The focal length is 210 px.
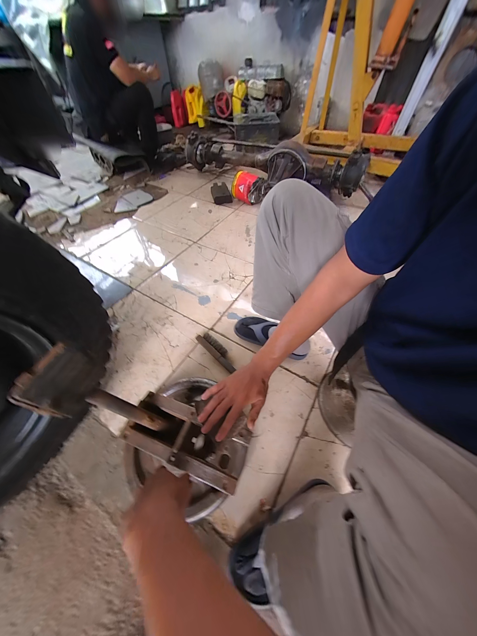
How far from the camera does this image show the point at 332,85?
1591 mm

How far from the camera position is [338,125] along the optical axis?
202.1 centimetres

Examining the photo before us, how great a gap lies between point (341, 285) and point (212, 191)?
1.309 metres

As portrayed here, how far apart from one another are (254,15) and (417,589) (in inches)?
110.23

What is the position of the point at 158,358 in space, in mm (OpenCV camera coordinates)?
(-265, 133, 685)

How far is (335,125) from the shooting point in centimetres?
197.6

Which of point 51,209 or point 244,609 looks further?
point 51,209

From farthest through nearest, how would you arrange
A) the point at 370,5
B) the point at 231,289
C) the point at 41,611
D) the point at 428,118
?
the point at 428,118, the point at 370,5, the point at 231,289, the point at 41,611

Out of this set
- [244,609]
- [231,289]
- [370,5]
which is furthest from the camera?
[370,5]

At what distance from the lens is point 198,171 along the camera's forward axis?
1661 millimetres

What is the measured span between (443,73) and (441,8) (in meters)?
0.463

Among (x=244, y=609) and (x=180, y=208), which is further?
(x=180, y=208)

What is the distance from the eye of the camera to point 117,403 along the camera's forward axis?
1.259 ft

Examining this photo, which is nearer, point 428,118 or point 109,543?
point 109,543

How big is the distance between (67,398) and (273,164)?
60.88 inches

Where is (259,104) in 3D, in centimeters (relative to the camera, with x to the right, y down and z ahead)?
(19.2, -192.7, 187.2)

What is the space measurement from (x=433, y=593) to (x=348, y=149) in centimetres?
197.2

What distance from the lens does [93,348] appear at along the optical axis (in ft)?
1.549

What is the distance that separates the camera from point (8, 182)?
48.6 cm

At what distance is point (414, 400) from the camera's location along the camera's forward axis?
22.8 centimetres

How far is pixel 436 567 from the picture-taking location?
3.98 inches

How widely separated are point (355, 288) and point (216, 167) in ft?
5.930

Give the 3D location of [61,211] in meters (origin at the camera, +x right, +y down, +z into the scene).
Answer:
(-1.097, -0.658, 1.283)
